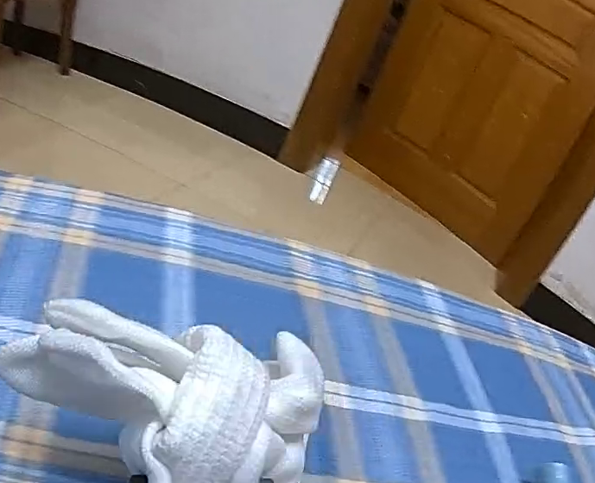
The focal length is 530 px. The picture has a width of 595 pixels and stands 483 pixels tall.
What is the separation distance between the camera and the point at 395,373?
23.7 centimetres

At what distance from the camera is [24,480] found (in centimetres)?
12.7

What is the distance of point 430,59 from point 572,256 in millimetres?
884

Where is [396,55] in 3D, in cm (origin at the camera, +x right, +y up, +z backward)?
(40.7, 74.7, -200.7)

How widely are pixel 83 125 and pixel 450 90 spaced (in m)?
1.312

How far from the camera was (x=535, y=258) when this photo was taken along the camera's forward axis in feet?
5.516

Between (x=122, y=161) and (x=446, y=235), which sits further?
(x=446, y=235)

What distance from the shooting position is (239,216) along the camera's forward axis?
4.842 ft

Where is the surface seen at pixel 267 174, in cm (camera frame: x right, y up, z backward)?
(-9.6, 22.4, -176.9)

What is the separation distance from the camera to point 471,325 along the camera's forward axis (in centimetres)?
30.5

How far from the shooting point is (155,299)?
8.51 inches

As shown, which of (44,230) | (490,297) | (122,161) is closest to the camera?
(44,230)

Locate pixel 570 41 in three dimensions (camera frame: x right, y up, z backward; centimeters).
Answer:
(96.1, 73.7, -159.8)

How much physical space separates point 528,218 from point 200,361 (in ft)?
6.311

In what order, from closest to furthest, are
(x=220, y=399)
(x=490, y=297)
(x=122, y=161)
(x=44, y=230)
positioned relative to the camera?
1. (x=220, y=399)
2. (x=44, y=230)
3. (x=122, y=161)
4. (x=490, y=297)

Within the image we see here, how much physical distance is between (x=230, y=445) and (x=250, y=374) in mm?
18

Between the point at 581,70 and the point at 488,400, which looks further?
the point at 581,70

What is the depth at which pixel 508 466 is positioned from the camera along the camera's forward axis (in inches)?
8.53

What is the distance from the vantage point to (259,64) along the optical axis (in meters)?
1.809

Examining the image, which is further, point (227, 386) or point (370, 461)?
point (370, 461)

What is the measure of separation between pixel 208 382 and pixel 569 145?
189.0cm

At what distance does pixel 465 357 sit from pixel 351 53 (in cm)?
160.5

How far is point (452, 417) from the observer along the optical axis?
0.229 metres
